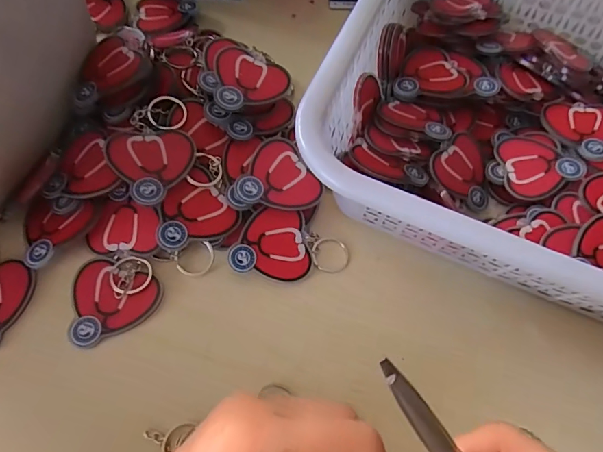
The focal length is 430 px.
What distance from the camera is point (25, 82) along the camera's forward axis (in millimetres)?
238

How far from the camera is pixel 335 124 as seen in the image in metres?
0.267

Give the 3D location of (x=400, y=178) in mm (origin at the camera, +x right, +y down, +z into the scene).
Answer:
(65, -31, 281)

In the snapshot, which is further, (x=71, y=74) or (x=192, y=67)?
(x=192, y=67)

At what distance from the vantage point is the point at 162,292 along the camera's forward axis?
10.27 inches

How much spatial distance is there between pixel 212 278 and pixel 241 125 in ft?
0.336

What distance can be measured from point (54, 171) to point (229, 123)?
114mm

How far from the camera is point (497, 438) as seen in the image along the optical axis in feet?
0.528

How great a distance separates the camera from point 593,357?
27.0cm

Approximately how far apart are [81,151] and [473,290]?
266mm

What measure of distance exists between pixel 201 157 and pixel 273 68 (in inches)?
3.19

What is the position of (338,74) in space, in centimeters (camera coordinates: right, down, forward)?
(2.2, -8.8, 25.1)

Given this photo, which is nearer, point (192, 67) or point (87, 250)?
point (87, 250)

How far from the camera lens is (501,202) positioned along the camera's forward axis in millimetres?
306

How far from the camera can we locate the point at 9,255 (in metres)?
0.269

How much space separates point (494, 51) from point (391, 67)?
0.084m

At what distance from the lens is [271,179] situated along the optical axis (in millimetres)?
277

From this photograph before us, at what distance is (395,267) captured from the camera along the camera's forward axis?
0.912ft

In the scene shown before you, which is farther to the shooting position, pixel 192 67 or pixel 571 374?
pixel 192 67

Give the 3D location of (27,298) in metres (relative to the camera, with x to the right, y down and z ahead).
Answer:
(-0.162, 0.043, 0.253)
